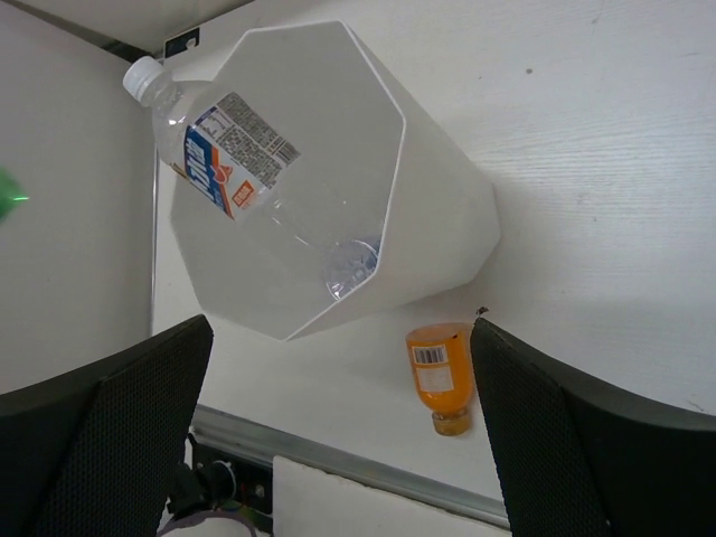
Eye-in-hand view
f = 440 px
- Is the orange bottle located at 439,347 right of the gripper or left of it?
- Right.
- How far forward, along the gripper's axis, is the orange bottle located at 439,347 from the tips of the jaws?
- Approx. 15.1 cm.
